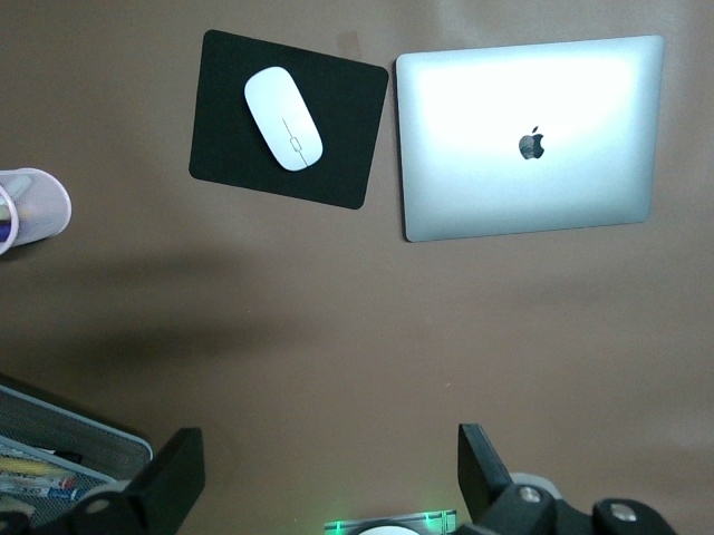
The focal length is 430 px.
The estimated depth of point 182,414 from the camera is 22.7 inches.
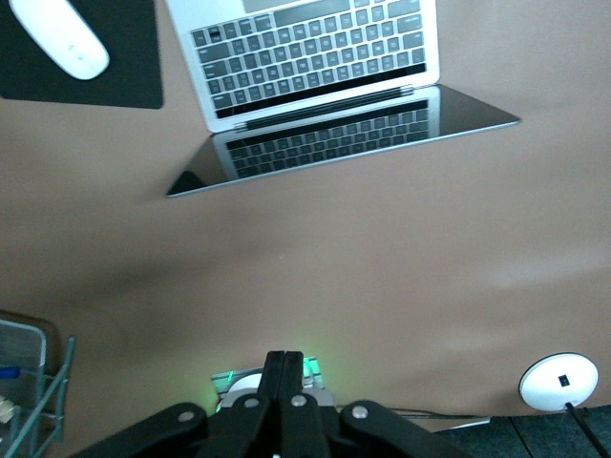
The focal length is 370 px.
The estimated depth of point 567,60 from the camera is 18.1 inches.
